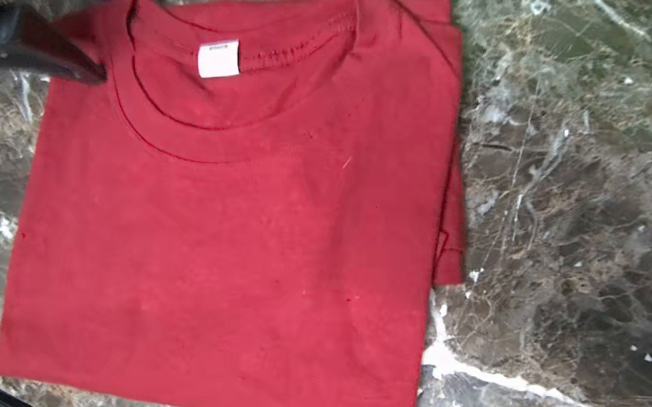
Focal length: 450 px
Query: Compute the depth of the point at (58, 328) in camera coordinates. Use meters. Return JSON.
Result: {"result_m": 0.313}
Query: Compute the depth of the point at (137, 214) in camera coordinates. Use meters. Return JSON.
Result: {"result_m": 0.306}
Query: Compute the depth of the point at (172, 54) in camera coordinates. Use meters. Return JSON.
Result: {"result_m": 0.317}
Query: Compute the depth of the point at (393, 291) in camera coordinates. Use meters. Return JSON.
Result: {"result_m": 0.244}
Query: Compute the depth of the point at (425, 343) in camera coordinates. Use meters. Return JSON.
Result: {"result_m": 0.239}
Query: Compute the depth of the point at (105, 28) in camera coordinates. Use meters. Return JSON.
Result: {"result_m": 0.333}
